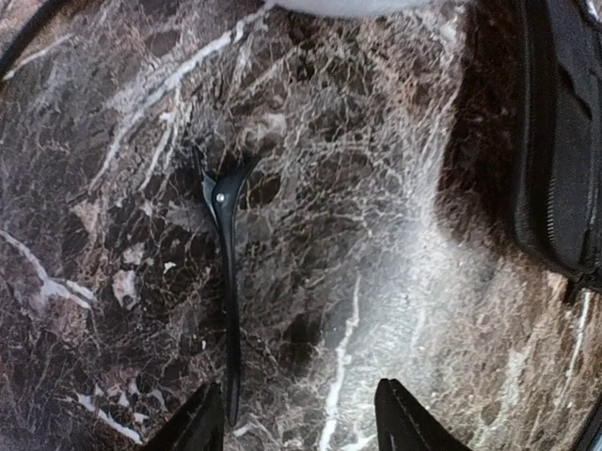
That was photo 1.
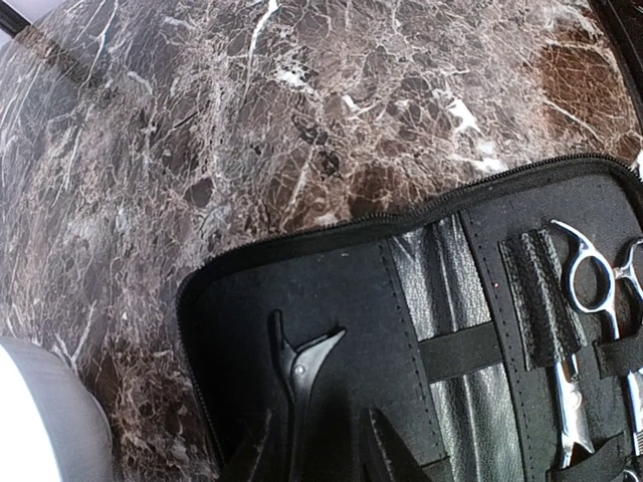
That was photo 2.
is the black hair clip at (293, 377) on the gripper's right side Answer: no
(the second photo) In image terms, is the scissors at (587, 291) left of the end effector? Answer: no
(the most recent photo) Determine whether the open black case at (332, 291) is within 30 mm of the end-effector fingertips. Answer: no
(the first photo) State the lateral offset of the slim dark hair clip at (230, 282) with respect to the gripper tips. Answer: left: 27 mm
